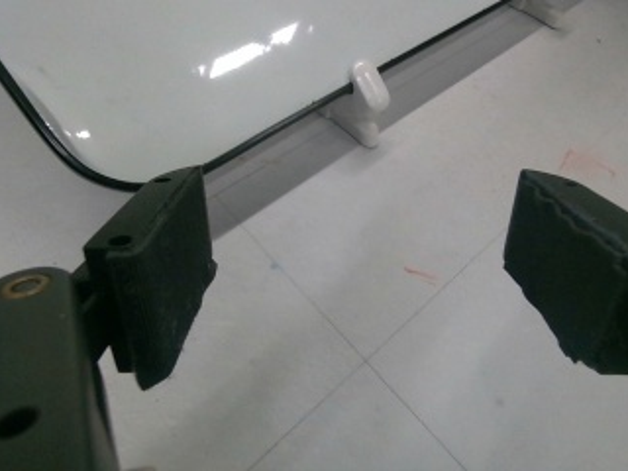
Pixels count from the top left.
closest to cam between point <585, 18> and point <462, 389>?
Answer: Point <462, 389>.
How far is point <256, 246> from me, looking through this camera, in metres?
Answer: 0.173 m.
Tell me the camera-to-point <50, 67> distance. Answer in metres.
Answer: 0.133 m.
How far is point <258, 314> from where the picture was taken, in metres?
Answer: 0.157 m.
